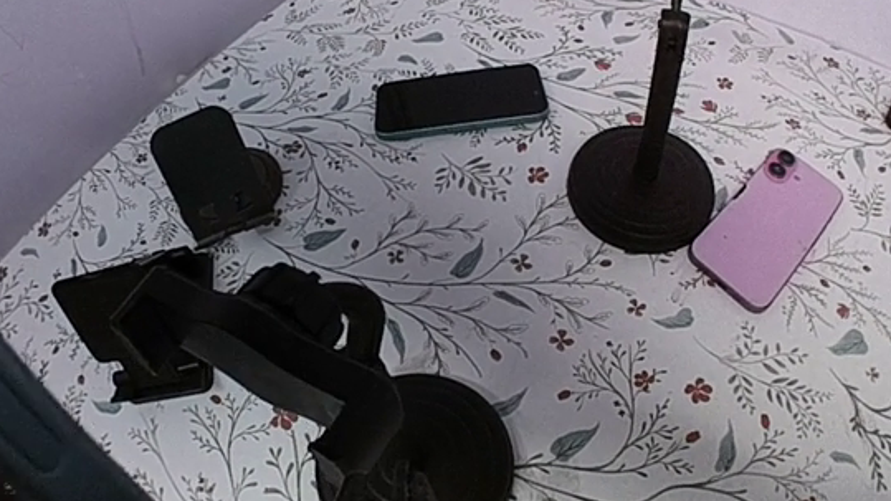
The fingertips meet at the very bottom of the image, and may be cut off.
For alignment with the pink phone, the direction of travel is right.
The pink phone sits 33 cm from the camera.
